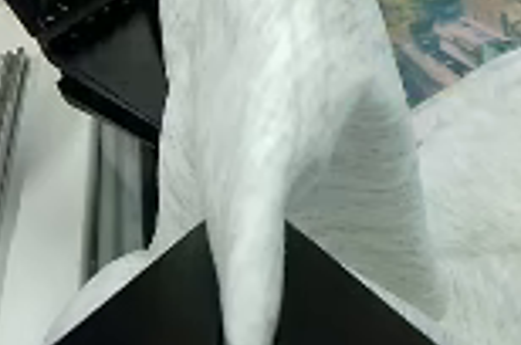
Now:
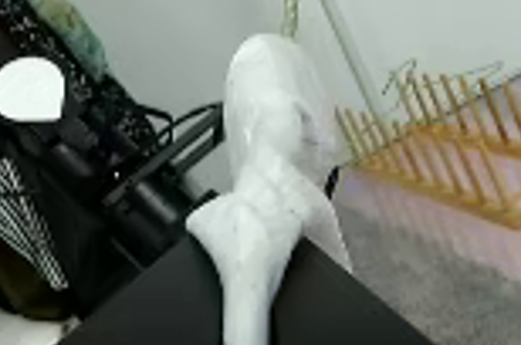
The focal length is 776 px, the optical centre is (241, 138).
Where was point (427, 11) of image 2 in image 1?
out of view
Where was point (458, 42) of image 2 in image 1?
out of view
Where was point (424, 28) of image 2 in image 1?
out of view
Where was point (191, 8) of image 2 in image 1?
out of view
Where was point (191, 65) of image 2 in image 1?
out of view
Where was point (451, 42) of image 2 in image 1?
out of view
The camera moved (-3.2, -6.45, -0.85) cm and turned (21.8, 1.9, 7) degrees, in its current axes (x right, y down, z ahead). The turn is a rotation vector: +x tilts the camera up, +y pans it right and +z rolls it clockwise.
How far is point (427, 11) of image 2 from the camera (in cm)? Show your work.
In image 1: out of view, so can't triangulate
Depth by eye ~ 141.6 cm
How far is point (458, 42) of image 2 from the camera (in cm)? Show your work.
In image 1: out of view, so can't triangulate
Depth by eye ~ 142.3 cm
